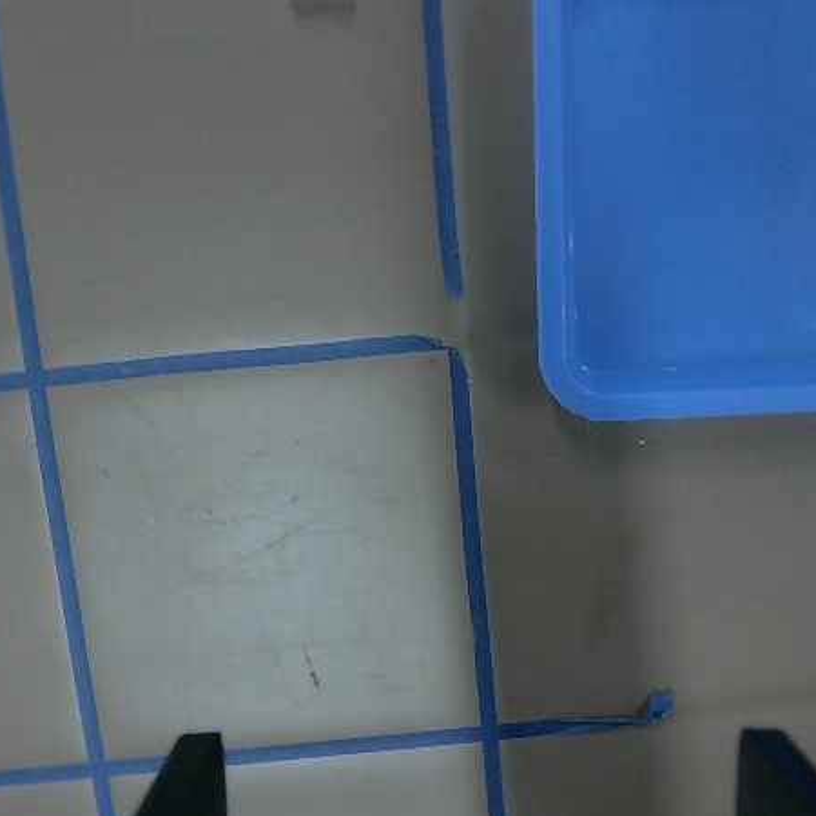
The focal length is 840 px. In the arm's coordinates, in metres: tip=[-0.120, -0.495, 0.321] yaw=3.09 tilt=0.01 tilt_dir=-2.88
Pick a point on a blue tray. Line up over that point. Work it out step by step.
Blue tray: at (767, 171)
Going straight down, the gripper lands at: (439, 475)
Offset right in the picture ≈ 0.184 m
Offset up in the picture ≈ 0.166 m
Picture right, in the arm's axes = (cos(yaw), sin(yaw)) = (cos(3.09), sin(3.09)) = (-0.999, 0.052)
Picture up, in the arm's axes = (-sin(yaw), cos(yaw)) = (-0.052, -0.999)
Move = offset right × picture right + offset up × picture up = 0.184 × (-0.999, 0.052) + 0.166 × (-0.052, -0.999) = (-0.192, -0.156) m
New position = tip + move = (-0.120, -0.495) + (-0.192, -0.156) = (-0.312, -0.651) m
Distance to move = √((-0.192)² + (-0.156)²) = 0.247 m
Lined up to begin with (within 0.02 m)? 0.247 ≥ 0.02, so no
